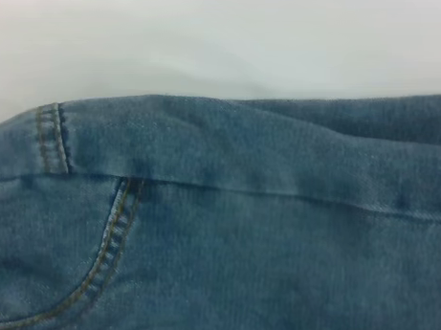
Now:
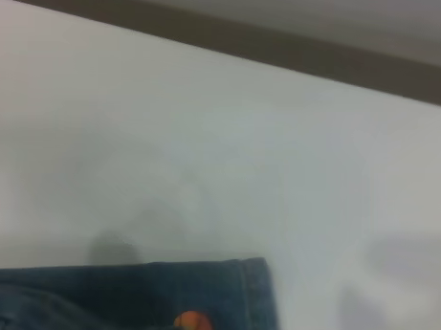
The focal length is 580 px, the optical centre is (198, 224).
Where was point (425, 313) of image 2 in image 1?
out of view
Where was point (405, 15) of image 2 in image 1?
out of view
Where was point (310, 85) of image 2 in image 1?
out of view
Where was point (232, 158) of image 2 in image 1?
out of view
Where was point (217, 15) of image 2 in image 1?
out of view
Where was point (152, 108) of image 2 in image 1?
out of view
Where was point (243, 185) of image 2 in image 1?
out of view
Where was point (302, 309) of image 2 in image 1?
out of view
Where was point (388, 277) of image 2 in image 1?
out of view
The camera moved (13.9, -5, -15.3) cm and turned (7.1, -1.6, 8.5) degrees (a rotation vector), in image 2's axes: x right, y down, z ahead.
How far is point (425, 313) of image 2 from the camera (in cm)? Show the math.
In image 1: out of view, so can't triangulate
Depth: about 36.6 cm
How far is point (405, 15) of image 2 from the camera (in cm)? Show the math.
In image 1: out of view, so can't triangulate
Depth: about 39.6 cm
